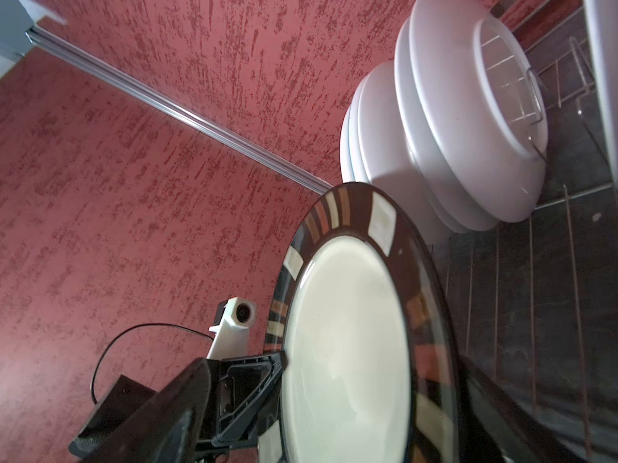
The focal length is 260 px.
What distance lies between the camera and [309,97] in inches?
23.79

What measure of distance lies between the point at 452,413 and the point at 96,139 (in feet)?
3.11

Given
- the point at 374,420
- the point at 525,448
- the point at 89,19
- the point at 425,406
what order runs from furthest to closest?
the point at 89,19, the point at 374,420, the point at 425,406, the point at 525,448

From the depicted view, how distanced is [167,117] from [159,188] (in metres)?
0.22

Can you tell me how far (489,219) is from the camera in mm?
215

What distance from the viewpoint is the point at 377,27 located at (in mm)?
424

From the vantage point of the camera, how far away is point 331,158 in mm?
789

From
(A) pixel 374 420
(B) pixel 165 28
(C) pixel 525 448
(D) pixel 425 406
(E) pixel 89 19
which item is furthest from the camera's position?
(E) pixel 89 19

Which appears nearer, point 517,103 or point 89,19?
point 517,103

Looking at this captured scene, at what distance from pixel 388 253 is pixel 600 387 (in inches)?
7.51

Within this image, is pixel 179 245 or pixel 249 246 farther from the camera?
pixel 249 246

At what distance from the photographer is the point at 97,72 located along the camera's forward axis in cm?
76.0

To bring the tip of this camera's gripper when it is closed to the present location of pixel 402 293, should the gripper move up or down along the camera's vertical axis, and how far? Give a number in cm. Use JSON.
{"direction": "up", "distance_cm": 2.2}

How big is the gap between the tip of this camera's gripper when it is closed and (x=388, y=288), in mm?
53

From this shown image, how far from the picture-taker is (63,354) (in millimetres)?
629

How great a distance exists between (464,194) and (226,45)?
586mm

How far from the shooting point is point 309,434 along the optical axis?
0.19 m

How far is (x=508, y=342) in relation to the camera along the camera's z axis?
236mm

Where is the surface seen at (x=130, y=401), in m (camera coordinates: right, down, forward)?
(-0.180, 0.162, 0.281)

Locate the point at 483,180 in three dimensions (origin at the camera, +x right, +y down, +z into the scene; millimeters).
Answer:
(123, -34, 175)

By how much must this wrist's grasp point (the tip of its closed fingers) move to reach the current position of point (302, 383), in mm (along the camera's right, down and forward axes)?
(-10, 66, 117)

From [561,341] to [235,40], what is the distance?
66.7cm

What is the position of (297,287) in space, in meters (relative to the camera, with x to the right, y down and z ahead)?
(-0.010, 0.049, 0.247)

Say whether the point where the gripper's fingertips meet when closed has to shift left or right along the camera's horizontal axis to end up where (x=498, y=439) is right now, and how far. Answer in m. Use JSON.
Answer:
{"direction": "right", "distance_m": 0.046}

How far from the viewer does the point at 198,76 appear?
0.67 metres

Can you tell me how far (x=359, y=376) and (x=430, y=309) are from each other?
0.259ft

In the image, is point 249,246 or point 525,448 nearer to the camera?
point 525,448
